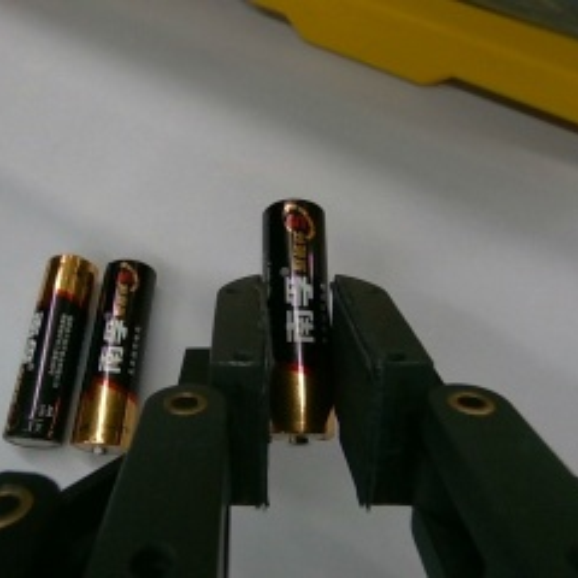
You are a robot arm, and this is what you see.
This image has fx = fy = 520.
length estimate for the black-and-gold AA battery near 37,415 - 4.9 cm
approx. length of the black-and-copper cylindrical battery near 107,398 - 4.8 cm
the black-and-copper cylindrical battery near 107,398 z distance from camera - 12.4 cm
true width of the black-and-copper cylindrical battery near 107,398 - 1.3 cm
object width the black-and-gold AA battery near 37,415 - 1.4 cm
